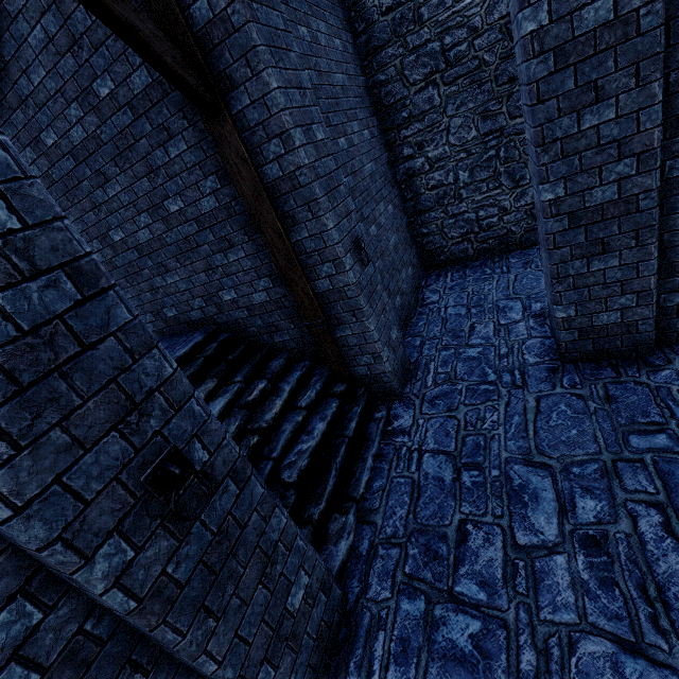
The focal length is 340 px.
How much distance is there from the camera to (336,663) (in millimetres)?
2869

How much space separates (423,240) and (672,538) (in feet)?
24.5

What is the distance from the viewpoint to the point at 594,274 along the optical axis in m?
3.93

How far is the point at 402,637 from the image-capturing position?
112 inches

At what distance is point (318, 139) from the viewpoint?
13.6 feet

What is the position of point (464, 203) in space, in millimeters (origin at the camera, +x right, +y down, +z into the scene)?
(2972, -3250, 8094)

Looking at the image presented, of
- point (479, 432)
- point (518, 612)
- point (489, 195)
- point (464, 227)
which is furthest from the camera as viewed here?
point (464, 227)

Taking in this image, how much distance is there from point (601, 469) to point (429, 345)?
3.34m

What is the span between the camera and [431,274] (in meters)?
9.15

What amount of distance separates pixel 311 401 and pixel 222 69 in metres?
4.14

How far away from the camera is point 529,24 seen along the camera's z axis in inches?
118

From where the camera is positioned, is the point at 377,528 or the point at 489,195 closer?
the point at 377,528

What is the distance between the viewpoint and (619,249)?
12.2 ft

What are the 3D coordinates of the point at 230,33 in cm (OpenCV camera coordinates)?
(-107, -301, 334)

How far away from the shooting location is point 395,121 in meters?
7.63

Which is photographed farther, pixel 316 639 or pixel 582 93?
pixel 582 93

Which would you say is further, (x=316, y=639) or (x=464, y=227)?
(x=464, y=227)

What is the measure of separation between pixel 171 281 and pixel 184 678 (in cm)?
522

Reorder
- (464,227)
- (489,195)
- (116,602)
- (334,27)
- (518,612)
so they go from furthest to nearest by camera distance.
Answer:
(464,227), (489,195), (334,27), (518,612), (116,602)

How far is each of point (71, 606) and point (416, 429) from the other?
12.7 feet

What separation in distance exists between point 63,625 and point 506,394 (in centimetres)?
472

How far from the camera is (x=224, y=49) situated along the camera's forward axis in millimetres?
3434

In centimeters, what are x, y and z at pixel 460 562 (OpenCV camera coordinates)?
(112, 206, 314)
